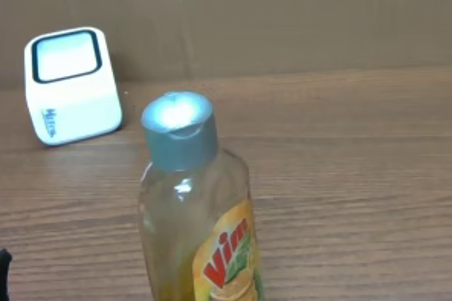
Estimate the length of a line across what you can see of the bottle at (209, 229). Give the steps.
Real span ≈ 5.3 cm
Edges: (142, 239), (253, 223)
Apparent span = sqrt((253 - 142)^2 + (239 - 223)^2) = 112 px
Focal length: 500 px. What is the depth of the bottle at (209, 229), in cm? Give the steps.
Depth = focal length * real span / apparent span = 500 * 5.3 / 112 = 23.7 cm
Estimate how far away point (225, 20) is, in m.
0.62
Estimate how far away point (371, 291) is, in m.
0.32
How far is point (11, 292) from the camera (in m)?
0.34
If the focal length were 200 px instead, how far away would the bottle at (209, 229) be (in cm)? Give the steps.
Depth = focal length * real span / apparent span = 200 * 5.3 / 112 = 9.5 cm
